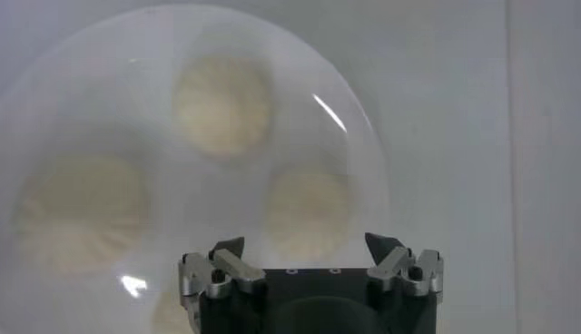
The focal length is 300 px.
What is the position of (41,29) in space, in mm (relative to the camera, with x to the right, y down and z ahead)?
(-192, -109, 226)

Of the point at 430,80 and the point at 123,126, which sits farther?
the point at 430,80

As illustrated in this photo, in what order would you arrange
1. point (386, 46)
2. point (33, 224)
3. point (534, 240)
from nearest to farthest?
point (33, 224) → point (386, 46) → point (534, 240)

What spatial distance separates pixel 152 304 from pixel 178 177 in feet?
0.34

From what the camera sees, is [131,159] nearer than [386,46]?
Yes

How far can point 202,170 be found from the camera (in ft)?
0.83

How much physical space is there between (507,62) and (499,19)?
0.179 feet

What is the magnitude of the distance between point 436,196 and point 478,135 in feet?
0.32

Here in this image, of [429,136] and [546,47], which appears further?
[546,47]

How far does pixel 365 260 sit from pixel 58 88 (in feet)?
0.96

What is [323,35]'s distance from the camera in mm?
299

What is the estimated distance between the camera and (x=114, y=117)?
0.756 feet

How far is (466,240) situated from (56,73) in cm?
42.0

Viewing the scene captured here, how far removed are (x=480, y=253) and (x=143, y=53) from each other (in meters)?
0.41

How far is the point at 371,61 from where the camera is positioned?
31.4 centimetres

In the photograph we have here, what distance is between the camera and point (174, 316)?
0.24 metres

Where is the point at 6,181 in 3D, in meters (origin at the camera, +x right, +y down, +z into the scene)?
(-0.193, 0.006, 0.200)

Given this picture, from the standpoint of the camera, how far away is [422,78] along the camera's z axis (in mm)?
333

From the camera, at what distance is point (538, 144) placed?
37.5 centimetres

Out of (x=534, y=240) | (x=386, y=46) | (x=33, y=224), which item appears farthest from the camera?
(x=534, y=240)

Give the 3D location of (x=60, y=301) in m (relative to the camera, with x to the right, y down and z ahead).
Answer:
(-0.169, 0.094, 0.215)

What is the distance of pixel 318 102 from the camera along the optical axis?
0.905 feet

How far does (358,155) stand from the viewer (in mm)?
288
